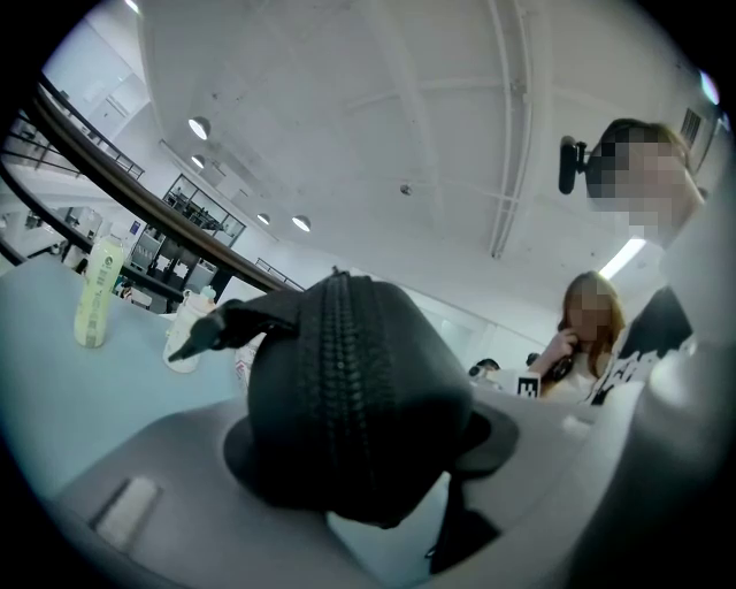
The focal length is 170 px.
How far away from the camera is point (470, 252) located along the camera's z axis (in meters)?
3.376

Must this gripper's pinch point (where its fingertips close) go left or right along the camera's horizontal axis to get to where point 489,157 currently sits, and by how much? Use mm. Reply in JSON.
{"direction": "right", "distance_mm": 1577}

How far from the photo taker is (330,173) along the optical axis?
3604 millimetres

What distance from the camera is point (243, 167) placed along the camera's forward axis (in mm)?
4167

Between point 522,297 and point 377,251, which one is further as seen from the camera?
point 377,251

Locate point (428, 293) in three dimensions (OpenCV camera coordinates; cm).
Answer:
(115.1, 1.4, 346.5)

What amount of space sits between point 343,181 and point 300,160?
4.188 feet

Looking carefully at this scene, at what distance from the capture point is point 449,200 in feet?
9.216

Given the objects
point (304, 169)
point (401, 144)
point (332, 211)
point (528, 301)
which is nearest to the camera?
point (401, 144)

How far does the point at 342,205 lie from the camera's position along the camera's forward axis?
445.1 cm

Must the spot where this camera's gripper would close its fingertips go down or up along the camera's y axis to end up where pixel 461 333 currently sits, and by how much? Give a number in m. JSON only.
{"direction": "down", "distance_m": 1.116}

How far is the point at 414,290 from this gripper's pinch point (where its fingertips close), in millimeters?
3664

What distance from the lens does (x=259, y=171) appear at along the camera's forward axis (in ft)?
14.208

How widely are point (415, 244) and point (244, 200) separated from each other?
617.8cm

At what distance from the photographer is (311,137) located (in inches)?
109.15

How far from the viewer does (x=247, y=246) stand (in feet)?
20.407

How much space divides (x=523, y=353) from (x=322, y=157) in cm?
568.7

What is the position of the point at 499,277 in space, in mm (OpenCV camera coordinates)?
(2531, -307, 2991)

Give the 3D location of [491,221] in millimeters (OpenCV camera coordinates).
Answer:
(2176, -1315, 2667)

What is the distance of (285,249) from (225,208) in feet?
9.747

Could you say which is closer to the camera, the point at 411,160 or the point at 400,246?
the point at 411,160

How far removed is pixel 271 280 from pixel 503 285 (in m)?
3.732

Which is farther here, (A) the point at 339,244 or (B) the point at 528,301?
(A) the point at 339,244

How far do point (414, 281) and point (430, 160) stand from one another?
231.5 cm

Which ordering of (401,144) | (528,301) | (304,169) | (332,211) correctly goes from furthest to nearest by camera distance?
1. (332,211)
2. (304,169)
3. (528,301)
4. (401,144)

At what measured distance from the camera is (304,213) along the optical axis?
17.268 ft

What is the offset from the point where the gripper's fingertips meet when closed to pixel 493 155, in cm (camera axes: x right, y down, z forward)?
(161.4, -189.3, 155.0)
